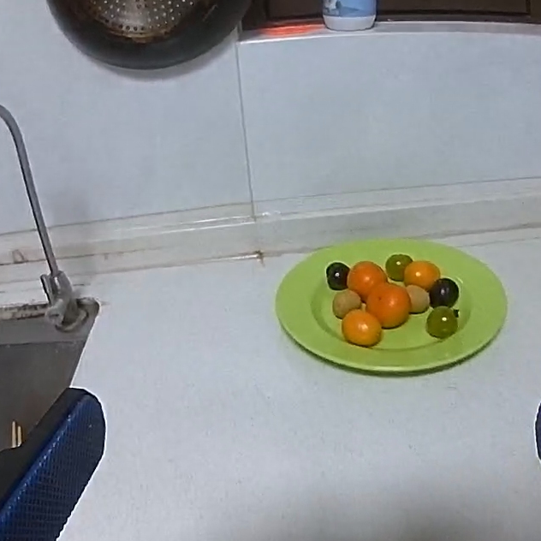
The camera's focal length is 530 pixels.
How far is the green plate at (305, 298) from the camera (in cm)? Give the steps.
Actual span ≈ 21.7 cm
Opposite edges: (276, 306), (506, 306)
Span in pixels = 506 - 276 = 230 px
Distance = focal length * actual span / span in pixels = 530 * 21.7 / 230 = 50.0 cm
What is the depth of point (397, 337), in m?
0.463
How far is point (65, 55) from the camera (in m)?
0.495
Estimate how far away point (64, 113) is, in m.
0.525
